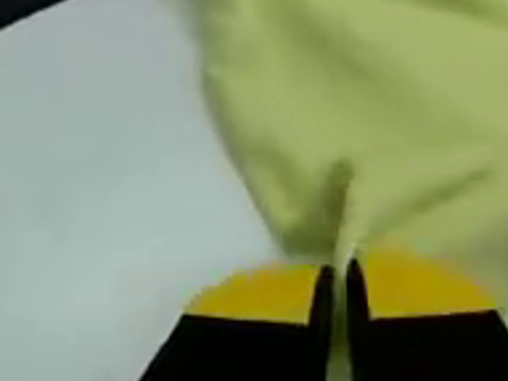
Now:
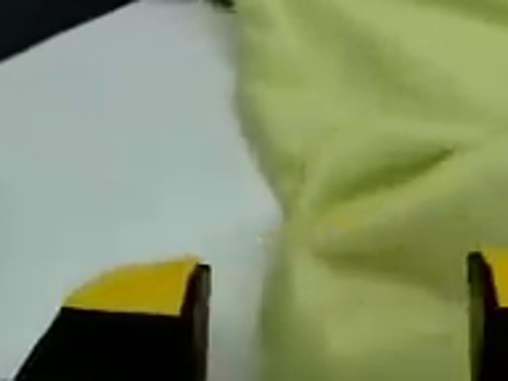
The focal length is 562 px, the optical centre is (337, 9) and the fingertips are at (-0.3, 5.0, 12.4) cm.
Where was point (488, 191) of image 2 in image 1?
[447, 190]
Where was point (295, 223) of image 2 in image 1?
[267, 216]
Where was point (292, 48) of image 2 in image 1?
[256, 33]
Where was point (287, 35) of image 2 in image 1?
[250, 19]
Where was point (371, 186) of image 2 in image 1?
[335, 179]
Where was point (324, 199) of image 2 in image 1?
[295, 191]
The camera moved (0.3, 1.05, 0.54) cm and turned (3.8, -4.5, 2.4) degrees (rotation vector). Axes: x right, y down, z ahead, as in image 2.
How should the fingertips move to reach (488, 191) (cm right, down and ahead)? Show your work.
Same point in image 1: (447, 190)
Lens distortion: too large to triangulate
Depth ≈ 14.8 cm
Right of the camera ≈ 4.2 cm
Down from the camera ≈ 5.1 cm
From the fingertips = (right, down, depth) - fingertips = (4.2, 5.1, 14.8) - (-0.3, 5.0, 12.4) = (4.5, 0.1, 2.4) cm
Would the fingertips close on that exact spot? no
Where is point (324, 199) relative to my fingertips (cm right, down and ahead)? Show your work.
Same point in image 1: (295, 191)
Lens distortion: small
With the camera's turn undone = (295, 191) rotated by (-3.8, 4.5, -2.4) degrees = (347, 233)
Disparity in y = 233 - 199 = 34 px
Pixels from centre = 233 - 9 = 224 px
Depth = (focal length × move down - pixels from centre × move ahead) / disparity = (562 × 1.05 - 224 × 0.54) / 34 = (590.1 - 120.96) / 34 = 469.14 / 34 = 13.8 cm
Right of the camera ≈ -0.3 cm
Down from the camera ≈ 4.9 cm
From the fingertips = (right, down, depth) - fingertips = (-0.3, 4.9, 13.8) - (-0.3, 5.0, 12.4) = (0.0, -0.1, 1.4) cm
Would the fingertips close on that exact spot? maybe
